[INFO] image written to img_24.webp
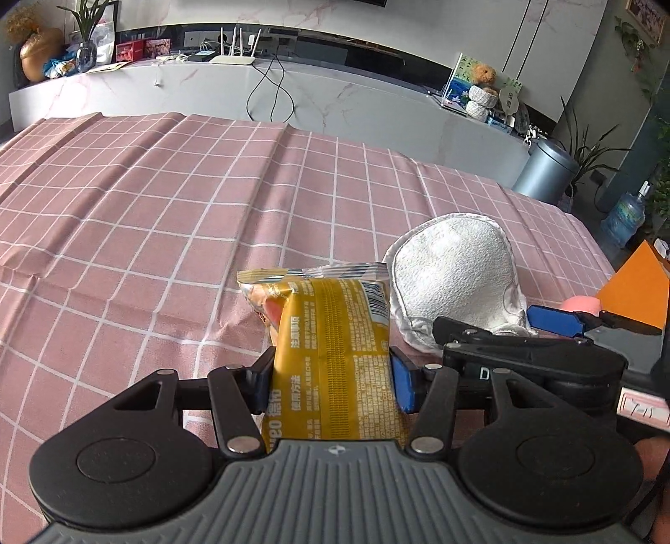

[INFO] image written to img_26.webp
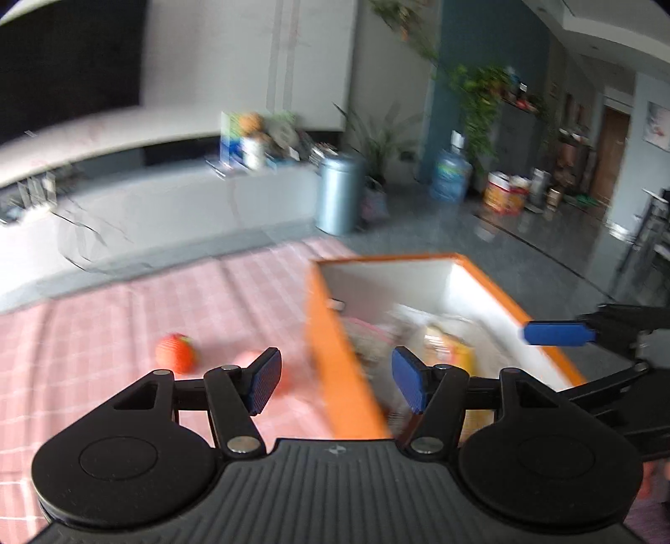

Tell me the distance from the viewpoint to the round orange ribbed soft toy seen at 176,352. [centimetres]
Around 30.2 cm.
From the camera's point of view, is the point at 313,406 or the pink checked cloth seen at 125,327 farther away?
That would be the pink checked cloth seen at 125,327.
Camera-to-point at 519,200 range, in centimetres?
Approximately 224.8 cm.
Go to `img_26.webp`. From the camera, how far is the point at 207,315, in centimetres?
That's 40.6 cm.
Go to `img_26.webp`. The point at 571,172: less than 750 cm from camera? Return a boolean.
True
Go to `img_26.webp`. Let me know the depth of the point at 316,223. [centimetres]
It's about 162.0 cm away.
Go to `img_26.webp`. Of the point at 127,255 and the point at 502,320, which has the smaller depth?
the point at 502,320
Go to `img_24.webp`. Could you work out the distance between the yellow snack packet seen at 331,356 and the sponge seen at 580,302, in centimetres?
They're about 25.2 cm apart.
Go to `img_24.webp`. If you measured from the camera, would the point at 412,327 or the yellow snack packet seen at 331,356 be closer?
The yellow snack packet seen at 331,356 is the nearer one.
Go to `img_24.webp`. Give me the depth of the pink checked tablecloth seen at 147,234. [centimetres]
Somewhere near 21.6 cm.
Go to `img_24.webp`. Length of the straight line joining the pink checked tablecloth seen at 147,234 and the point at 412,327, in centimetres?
They're about 21.7 cm apart.
